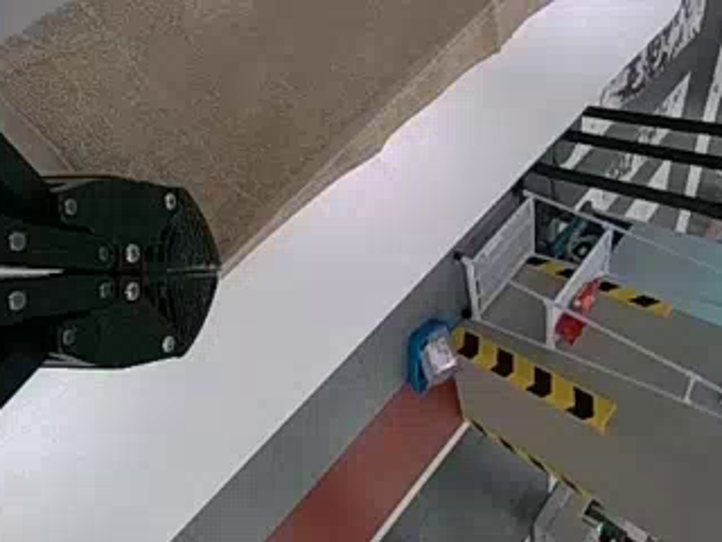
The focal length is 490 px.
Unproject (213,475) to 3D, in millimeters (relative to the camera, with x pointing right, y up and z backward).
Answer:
(-126, -174, -423)

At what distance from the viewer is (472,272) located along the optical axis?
218.0 cm

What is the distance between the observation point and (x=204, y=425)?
39.7cm

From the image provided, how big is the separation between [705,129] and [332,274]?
207.0 cm

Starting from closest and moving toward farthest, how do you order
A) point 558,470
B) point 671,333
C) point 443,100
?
point 443,100, point 671,333, point 558,470

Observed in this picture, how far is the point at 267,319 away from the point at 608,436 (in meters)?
2.002

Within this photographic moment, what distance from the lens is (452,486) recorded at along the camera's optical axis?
3.211m

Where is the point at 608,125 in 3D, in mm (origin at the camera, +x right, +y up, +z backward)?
(1549, 914, -2987)

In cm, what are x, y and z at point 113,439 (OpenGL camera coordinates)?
(-16.9, -11.5, -34.2)

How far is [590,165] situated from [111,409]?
315.5 cm

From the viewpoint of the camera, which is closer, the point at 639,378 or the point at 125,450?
the point at 125,450

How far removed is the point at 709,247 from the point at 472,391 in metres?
1.403

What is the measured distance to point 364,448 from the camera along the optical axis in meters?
2.194

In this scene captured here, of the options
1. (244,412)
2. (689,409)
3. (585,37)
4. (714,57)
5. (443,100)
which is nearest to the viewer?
(244,412)

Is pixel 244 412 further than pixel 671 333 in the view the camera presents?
No

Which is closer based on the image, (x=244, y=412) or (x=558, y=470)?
(x=244, y=412)

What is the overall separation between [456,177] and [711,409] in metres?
1.906

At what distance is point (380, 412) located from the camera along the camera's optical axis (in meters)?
2.191

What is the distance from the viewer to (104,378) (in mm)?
322

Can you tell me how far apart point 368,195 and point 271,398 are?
20.2cm

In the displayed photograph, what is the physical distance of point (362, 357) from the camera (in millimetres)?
1942

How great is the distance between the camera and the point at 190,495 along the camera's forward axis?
1.353 feet

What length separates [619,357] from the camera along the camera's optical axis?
2.074m
